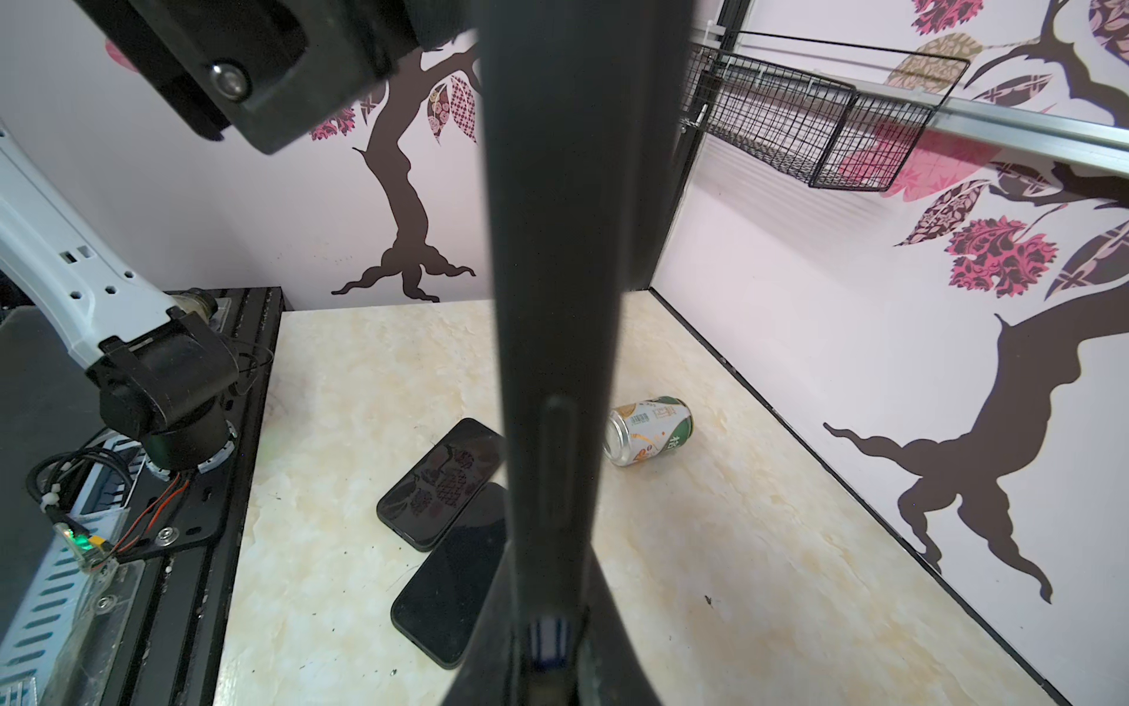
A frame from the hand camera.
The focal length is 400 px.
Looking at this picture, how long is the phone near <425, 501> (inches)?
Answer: 5.8
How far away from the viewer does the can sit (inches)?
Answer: 19.0
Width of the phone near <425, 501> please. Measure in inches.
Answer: 2.8
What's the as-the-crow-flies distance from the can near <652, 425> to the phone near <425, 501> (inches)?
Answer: 10.7
